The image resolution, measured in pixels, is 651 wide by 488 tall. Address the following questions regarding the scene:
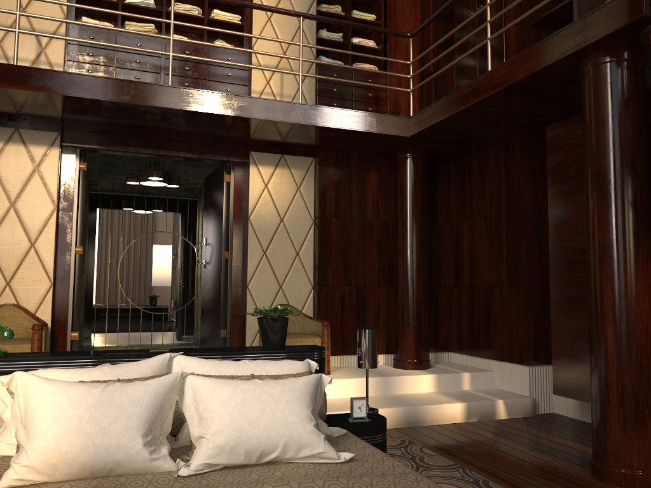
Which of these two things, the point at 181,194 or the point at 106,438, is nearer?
the point at 106,438

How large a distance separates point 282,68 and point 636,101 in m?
3.06

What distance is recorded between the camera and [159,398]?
175 centimetres

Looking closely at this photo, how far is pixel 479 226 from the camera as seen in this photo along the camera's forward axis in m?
5.01

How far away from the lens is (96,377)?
6.71 feet

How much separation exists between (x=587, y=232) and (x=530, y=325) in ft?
5.21

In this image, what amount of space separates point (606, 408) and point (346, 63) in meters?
3.91

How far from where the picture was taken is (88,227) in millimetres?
6164

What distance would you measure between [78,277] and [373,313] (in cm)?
250

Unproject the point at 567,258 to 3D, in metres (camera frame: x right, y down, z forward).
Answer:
(1.55, 0.10, 3.61)

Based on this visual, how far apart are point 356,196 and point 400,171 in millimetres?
453

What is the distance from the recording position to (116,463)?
1.61m

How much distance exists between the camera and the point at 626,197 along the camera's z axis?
9.31 ft

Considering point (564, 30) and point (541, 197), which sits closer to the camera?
point (564, 30)

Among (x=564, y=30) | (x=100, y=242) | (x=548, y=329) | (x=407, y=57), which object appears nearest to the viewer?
(x=564, y=30)

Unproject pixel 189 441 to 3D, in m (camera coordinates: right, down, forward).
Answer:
(-0.48, 0.70, 2.00)

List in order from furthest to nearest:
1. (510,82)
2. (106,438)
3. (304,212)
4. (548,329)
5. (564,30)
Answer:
(304,212), (548,329), (510,82), (564,30), (106,438)

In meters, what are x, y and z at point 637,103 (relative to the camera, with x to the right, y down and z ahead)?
(1.60, -0.72, 2.88)

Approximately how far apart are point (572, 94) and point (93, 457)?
340cm

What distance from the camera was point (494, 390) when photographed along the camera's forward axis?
15.2ft

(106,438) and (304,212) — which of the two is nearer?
(106,438)

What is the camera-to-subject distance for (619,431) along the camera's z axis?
9.07 feet

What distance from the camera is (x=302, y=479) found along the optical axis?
1590 millimetres
